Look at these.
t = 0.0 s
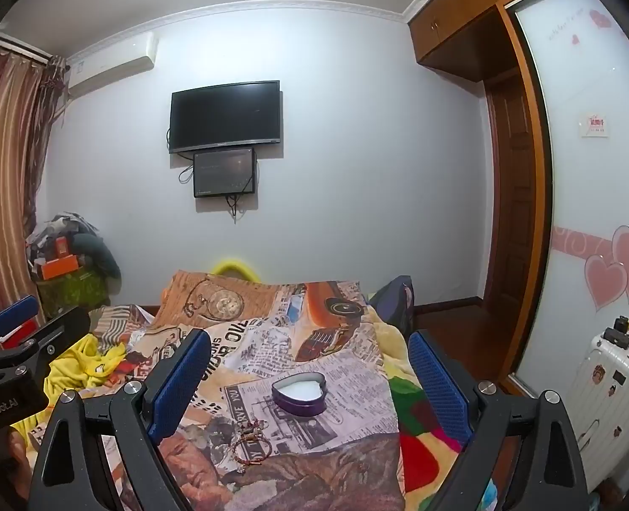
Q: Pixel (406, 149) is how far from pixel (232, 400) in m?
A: 1.82m.
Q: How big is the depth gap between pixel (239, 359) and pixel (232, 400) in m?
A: 0.12m.
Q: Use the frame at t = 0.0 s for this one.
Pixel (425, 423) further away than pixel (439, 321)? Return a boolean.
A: False
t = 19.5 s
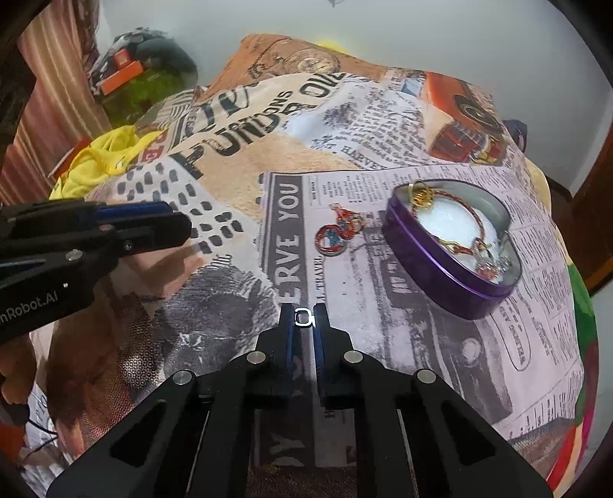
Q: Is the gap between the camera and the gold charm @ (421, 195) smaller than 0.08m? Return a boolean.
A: False
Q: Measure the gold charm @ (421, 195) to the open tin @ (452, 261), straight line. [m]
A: 0.07m.
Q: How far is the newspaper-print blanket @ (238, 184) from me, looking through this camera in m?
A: 0.18m.
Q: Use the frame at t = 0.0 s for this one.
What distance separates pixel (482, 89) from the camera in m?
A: 1.59m.
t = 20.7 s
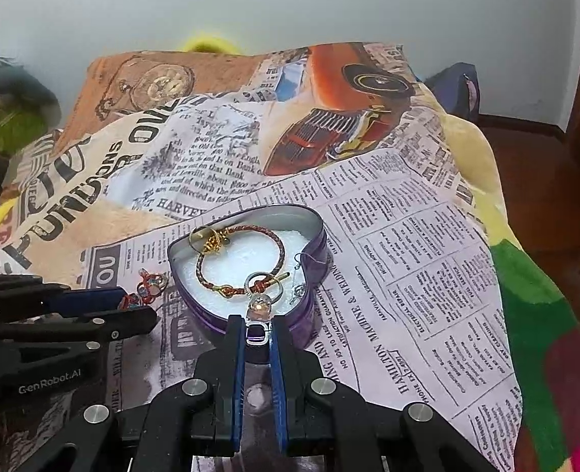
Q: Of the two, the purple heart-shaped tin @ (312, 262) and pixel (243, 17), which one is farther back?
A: Pixel (243, 17).
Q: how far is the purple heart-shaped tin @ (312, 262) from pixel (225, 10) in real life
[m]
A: 1.35m.
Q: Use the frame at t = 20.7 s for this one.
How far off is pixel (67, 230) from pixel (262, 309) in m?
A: 0.21m.
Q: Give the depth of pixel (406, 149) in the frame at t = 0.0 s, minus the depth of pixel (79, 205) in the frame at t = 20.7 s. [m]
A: 1.42m.
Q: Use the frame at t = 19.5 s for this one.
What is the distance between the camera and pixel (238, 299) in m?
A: 0.12m.
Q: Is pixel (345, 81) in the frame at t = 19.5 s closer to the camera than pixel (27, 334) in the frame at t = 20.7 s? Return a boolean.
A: False
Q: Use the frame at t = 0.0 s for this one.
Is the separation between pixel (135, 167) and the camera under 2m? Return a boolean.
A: True
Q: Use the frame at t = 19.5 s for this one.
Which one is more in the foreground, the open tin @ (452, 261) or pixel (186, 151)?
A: The open tin @ (452, 261).
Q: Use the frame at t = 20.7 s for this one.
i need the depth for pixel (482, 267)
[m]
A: 0.19m.
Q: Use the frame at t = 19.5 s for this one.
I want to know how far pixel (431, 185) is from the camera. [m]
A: 0.15m.
